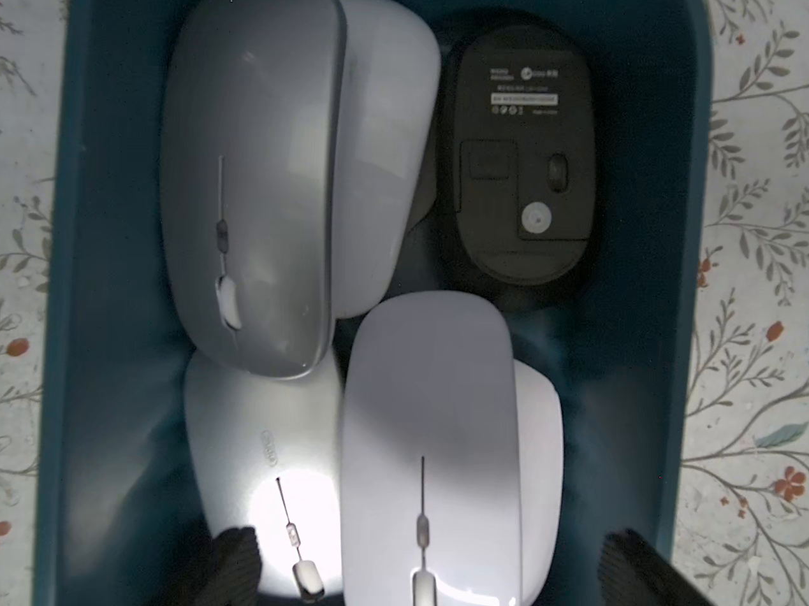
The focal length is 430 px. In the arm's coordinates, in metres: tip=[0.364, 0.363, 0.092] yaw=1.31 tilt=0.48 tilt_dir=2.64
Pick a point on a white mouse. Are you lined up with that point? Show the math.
White mouse: at (430, 462)
Going straight down, the gripper lands at: (426, 492)
Offset right in the picture ≈ 0.001 m
Offset up in the picture ≈ 0.008 m
Picture right, in the arm's axes = (cos(yaw), sin(yaw)) = (cos(1.31), sin(1.31)) = (0.258, 0.966)
Picture up, in the arm's axes = (-sin(yaw), cos(yaw)) = (-0.966, 0.258)
Move = offset right * picture right + offset up * picture up = 0.001 * (0.258, 0.966) + 0.008 * (-0.966, 0.258) = (-0.007, 0.003) m
Target = tip + move = (0.364, 0.363) + (-0.007, 0.003) = (0.357, 0.366) m
Length of the move = sqrt((-0.007)^2 + 0.003^2) = 0.008 m
Lined up (within 0.02 m)? 0.008 < 0.02, so yes
